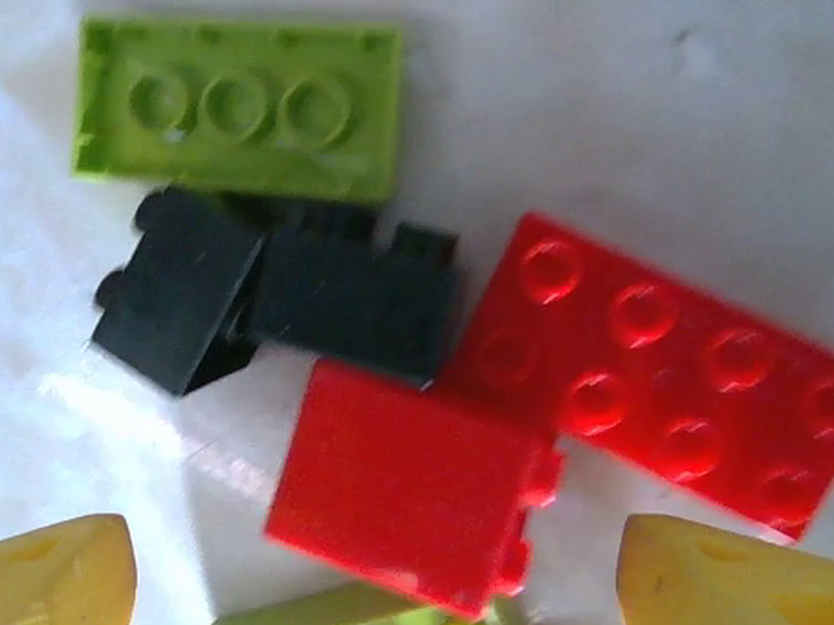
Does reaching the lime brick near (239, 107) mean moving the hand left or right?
Left.
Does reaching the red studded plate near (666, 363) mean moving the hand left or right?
Right.
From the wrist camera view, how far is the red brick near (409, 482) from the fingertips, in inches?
Around 0.9 inches.
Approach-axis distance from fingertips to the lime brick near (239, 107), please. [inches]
Around 2.8 inches.
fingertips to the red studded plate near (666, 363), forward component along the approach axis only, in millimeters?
Around 28 millimeters.
